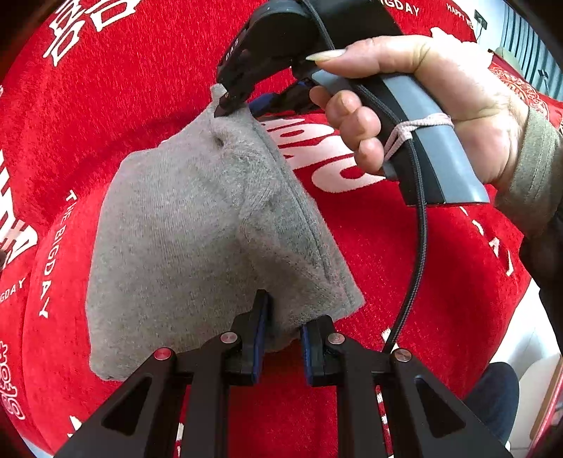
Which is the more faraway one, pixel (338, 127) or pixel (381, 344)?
pixel (381, 344)
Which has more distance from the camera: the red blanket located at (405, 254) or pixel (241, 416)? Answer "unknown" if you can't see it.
the red blanket located at (405, 254)
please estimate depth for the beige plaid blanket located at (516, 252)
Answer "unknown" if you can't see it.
unknown
